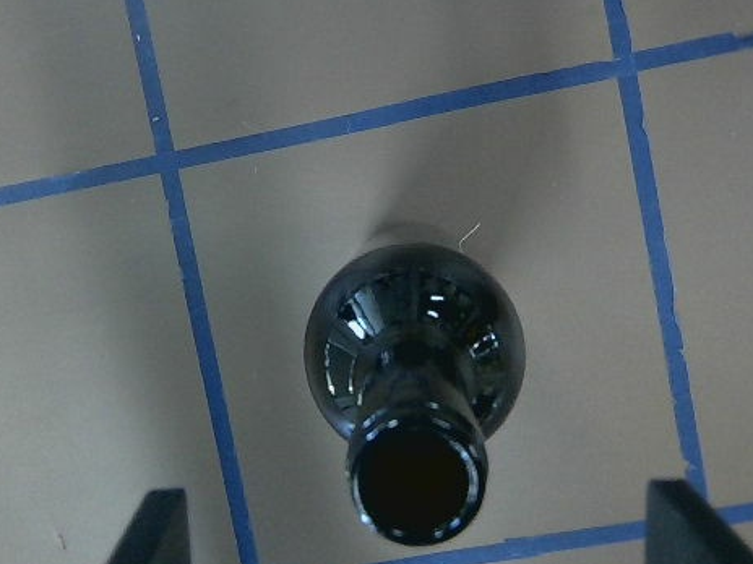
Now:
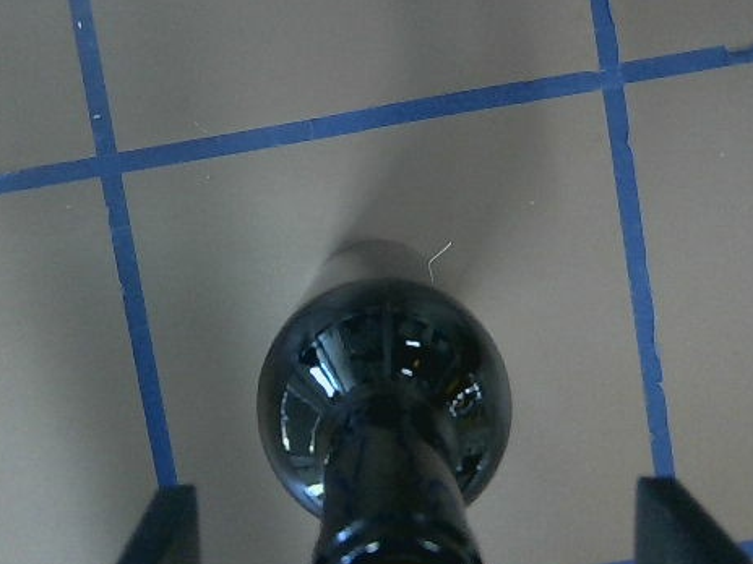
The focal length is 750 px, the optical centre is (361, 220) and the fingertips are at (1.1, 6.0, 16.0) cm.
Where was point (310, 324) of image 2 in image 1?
[346, 285]
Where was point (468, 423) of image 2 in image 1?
[485, 367]
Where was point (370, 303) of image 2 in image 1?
[399, 264]
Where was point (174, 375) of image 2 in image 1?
[229, 348]
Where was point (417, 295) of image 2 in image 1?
[442, 258]
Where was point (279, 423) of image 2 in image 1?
[324, 372]
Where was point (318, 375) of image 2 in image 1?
[354, 325]
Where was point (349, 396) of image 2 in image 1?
[379, 337]
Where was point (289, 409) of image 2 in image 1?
[331, 358]
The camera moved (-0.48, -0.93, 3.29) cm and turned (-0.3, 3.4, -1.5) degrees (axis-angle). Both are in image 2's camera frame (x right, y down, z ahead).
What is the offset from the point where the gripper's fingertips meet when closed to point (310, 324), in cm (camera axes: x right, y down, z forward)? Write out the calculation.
Match in image 1: (346, 285)
Lens distortion: small
Without the rotation = (346, 285) rotated by (0.3, -3.4, 1.5) degrees = (300, 280)
Disparity in y = 280 - 324 = -44 px
Pixels from centre = 280 - 220 = 60 px
Depth = (focal length * move down - pixels from centre * move ahead) / disparity = (750 * (-0.93) - 60 * 3.29) / (-44) = (-697.5 - 197.4) / (-44) = -894.9 / (-44) = 20.3 cm
Right of the camera = (x - centre x) * depth / focal length = (310 - 361) * 20.3 / 750 = -1.4 cm
Down from the camera = (y - centre y) * depth / focal length = (324 - 220) * 20.3 / 750 = 2.8 cm
From the fingertips = (right, down, depth) - fingertips = (-1.4, 2.8, 20.3) - (1.1, 6.0, 16.0) = (-2.5, -3.2, 4.3) cm
If I closed now, would that point be between the fingertips? no
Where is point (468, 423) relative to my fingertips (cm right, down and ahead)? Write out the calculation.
Match in image 1: (485, 367)
Lens distortion: small
Without the rotation = (485, 367) rotated by (0.3, -3.4, 1.5) degrees = (436, 364)
Disparity in y = 364 - 423 = -59 px
Pixels from centre = 364 - 220 = 144 px
Depth = (focal length * move down - pixels from centre * move ahead) / disparity = (750 * (-0.93) - 144 * 3.29) / (-59) = (-697.5 - 473.76) / (-59) = -1171.26 / (-59) = 19.9 cm
Right of the camera = (x - centre x) * depth / focal length = (468 - 361) * 19.9 / 750 = 2.8 cm
Down from the camera = (y - centre y) * depth / focal length = (423 - 220) * 19.9 / 750 = 5.4 cm
From the fingertips = (right, down, depth) - fingertips = (2.8, 5.4, 19.9) - (1.1, 6.0, 16.0) = (1.7, -0.6, 3.9) cm
If I closed now, would that point be between the fingertips? no
